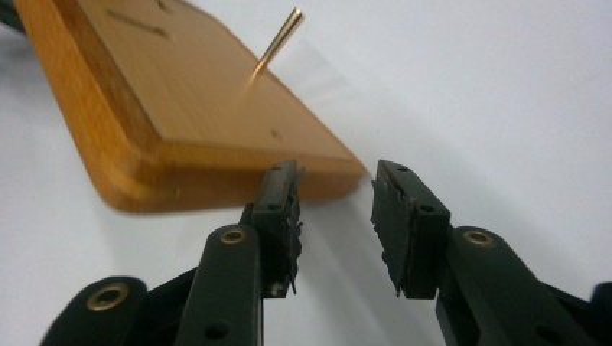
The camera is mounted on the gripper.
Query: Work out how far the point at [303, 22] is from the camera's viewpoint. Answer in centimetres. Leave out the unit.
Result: 24.5
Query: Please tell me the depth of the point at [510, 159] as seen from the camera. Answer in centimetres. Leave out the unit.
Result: 17.3
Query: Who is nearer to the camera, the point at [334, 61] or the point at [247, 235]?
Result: point at [247, 235]
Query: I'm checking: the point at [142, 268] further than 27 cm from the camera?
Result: No.
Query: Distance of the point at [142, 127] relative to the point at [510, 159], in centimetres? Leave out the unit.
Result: 18.1
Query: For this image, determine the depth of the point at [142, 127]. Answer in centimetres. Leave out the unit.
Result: 8.7
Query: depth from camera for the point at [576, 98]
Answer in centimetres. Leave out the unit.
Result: 18.8
